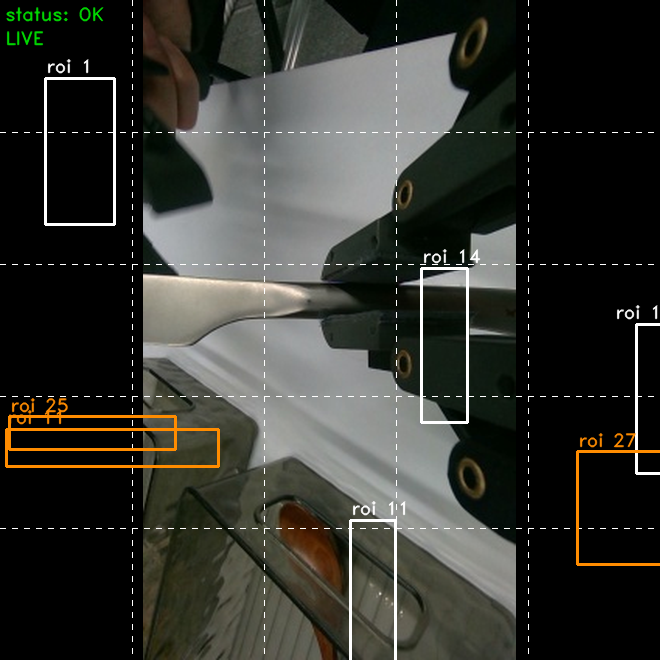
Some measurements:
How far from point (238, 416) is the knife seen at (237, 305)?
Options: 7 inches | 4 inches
7 inches
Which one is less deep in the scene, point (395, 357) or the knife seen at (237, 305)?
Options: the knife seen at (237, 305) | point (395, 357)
point (395, 357)
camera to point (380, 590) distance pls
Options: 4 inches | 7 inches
7 inches
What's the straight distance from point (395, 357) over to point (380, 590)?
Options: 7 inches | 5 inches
7 inches
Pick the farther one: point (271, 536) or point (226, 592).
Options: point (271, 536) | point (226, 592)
point (226, 592)
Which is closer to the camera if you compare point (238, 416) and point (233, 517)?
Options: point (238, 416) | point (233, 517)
point (233, 517)
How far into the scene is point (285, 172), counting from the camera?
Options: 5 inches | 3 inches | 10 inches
10 inches
